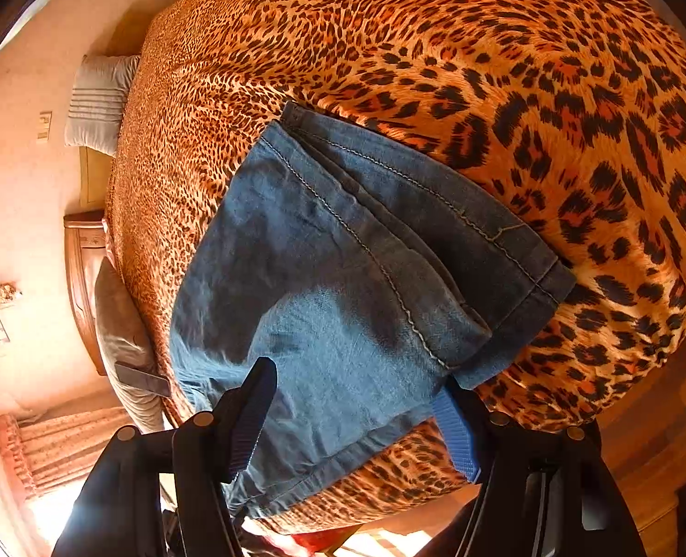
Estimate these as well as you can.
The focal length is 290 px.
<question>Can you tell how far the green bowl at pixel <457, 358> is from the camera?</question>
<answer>I'd need a view that shows the green bowl, and this one doesn't.</answer>
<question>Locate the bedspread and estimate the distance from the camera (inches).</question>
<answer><478, 62>, 3.9 inches</answer>
